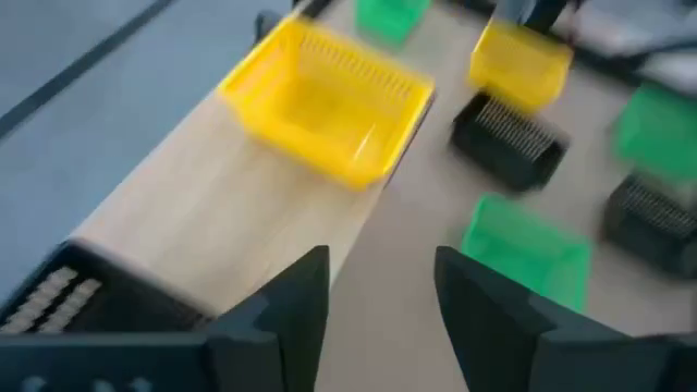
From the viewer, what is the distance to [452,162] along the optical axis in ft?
1.80

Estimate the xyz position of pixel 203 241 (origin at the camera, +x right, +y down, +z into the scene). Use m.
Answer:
(-0.125, 0.035, 0.296)

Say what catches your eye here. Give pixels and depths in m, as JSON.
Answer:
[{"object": "shelf", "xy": [218, 218], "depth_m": 0.305}]

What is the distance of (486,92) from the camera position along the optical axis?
56.0 cm

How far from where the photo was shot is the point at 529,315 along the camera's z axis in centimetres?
6.4

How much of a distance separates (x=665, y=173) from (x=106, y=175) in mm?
1568

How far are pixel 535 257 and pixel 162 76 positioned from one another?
1.58 m

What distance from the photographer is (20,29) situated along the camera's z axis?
59.29 inches

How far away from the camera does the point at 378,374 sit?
1.352 ft

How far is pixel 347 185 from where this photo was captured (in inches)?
13.18

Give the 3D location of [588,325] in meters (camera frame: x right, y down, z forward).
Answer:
(0.041, 0.022, 0.061)

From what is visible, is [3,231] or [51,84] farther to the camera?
[51,84]

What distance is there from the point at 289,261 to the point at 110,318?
0.14 meters

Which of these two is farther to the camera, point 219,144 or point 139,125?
point 139,125

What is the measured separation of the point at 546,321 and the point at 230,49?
1802mm

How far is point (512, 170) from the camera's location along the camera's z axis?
1.828 feet

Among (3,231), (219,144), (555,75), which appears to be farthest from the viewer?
(3,231)

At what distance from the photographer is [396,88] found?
339mm
